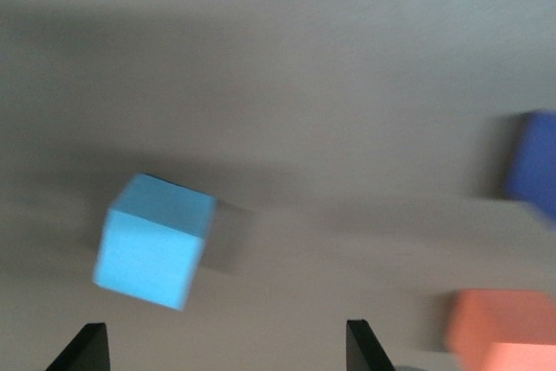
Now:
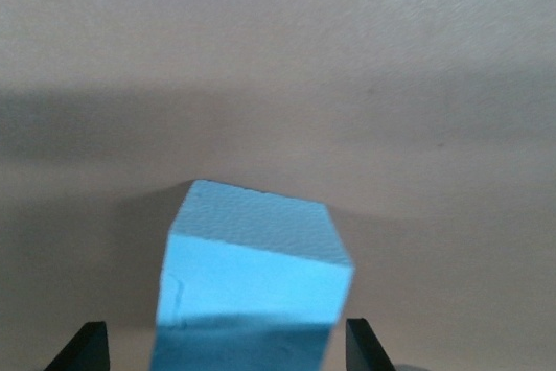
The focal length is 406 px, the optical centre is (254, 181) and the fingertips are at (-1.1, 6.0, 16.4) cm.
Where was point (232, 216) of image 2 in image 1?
[150, 200]
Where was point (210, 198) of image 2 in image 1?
[143, 187]
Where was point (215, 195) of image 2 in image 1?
[146, 185]
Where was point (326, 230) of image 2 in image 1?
[202, 214]
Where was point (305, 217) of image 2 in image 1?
[194, 205]
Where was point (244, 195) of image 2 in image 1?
[164, 187]
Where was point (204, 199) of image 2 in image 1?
[138, 187]
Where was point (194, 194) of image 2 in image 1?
[134, 184]
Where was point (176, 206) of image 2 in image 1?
[118, 190]
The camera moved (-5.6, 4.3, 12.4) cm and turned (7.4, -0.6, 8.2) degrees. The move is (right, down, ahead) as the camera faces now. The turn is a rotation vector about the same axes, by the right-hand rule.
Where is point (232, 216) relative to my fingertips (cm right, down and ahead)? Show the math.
In image 1: (150, 200)
Lens distortion: small
Without the rotation = (150, 200) rotated by (-7.4, 0.6, -8.2) degrees = (160, 268)
Shift in x = 160 - 232 = -72 px
Pixels from centre = 160 - 254 = -94 px
Depth = (focal length × move right - pixels from centre × move ahead) / shift = (406 × (-5.6) - (-94) × 12.4) / (-72) = (-2273.6 - (-1165.6)) / (-72) = -1108 / (-72) = 15.4 cm
Right of the camera = (x - centre x) × depth / focal length = (232 - 254) × 15.4 / 406 = -0.8 cm
Down from the camera = (y - centre y) × depth / focal length = (216 - 181) × 15.4 / 406 = 1.3 cm
Offset = (right, down, depth) - fingertips = (-0.8, 1.3, 15.4) - (-1.1, 6.0, 16.4) = (0.3, -4.7, -1.0) cm
Would the fingertips close on that exact spot? no
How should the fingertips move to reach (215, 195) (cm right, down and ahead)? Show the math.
In image 1: (146, 185)
Lens distortion: small
Without the rotation = (146, 185) rotated by (-7.4, 0.6, -8.2) degrees = (155, 253)
Shift in x = 155 - 215 = -60 px
Pixels from centre = 155 - 254 = -99 px
Depth = (focal length × move right - pixels from centre × move ahead) / shift = (406 × (-5.6) - (-99) × 12.4) / (-60) = (-2273.6 - (-1227.6)) / (-60) = -1046 / (-60) = 17.4 cm
Right of the camera = (x - centre x) × depth / focal length = (215 - 254) × 17.4 / 406 = -1.7 cm
Down from the camera = (y - centre y) × depth / focal length = (195 - 181) × 17.4 / 406 = 0.6 cm
Offset = (right, down, depth) - fingertips = (-1.7, 0.6, 17.4) - (-1.1, 6.0, 16.4) = (-0.6, -5.4, 1.0) cm
Would the fingertips close on that exact spot? no
